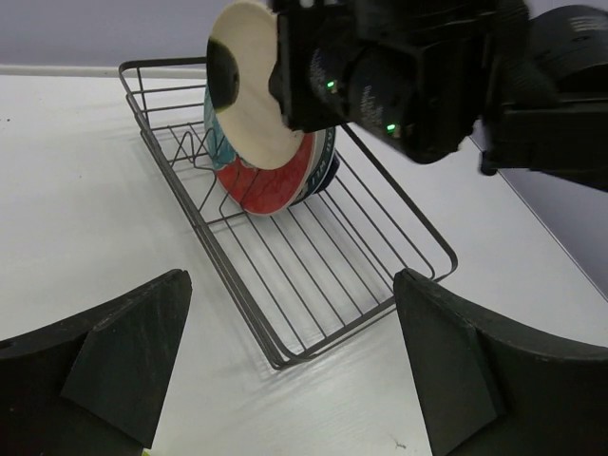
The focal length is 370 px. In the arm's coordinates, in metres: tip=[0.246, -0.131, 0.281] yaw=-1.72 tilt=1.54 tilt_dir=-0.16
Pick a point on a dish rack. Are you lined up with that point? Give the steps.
Dish rack: pixel (307, 271)
Where the gripper would land if it went straight down: (211, 413)
Gap right in the picture: about 0.097 m
Gap up in the picture: about 0.176 m
Picture right, in the arm's axes = (cos(yaw), sin(yaw)) = (cos(-1.72), sin(-1.72)) = (-0.149, -0.989)
Picture up, in the arm's axes = (-sin(yaw), cos(yaw)) = (0.989, -0.149)
Move = gap right * picture right + gap up * picture up = 0.097 * (-0.149, -0.989) + 0.176 * (0.989, -0.149) = (0.160, -0.122) m
Target = tip + move = (0.246, -0.131) + (0.160, -0.122) = (0.406, -0.253) m
Distance to move = sqrt(0.160^2 + (-0.122)^2) = 0.201 m
Lined up (within 0.02 m)? 0.201 >= 0.02, so no
